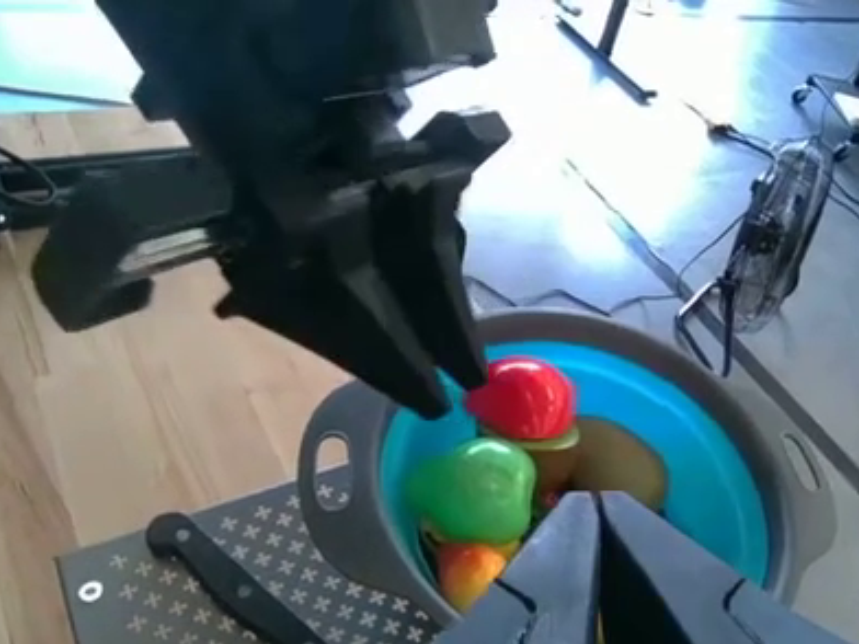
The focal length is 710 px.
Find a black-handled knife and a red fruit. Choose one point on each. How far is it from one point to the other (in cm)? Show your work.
Black-handled knife: pixel (176, 537), depth: about 31.7 cm
Red fruit: pixel (520, 404), depth: about 33.4 cm
Gap in the image plane: about 16.6 cm
Depth gap = 33.4 - 31.7 = 1.7 cm
Straight-line distance = sqrt(gap in the image plane^2 + depth gap^2) = sqrt(16.6^2 + 1.7^2) = 16.7 cm
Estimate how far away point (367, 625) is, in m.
0.323
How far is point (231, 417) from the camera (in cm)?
53.7
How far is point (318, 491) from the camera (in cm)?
27.3
